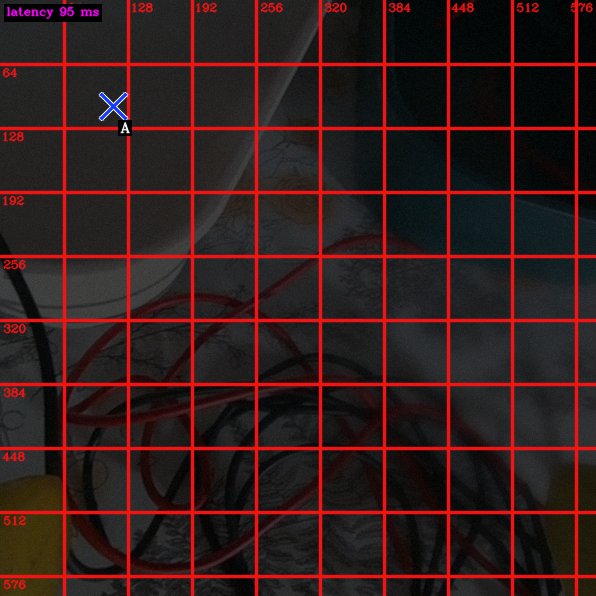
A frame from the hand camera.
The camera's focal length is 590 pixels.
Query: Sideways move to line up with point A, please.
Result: For point A: 8.3 centimetres to the left.
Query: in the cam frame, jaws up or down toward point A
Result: Up, as the camera sees it.
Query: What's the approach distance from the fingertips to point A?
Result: 19.5 centimetres or so.
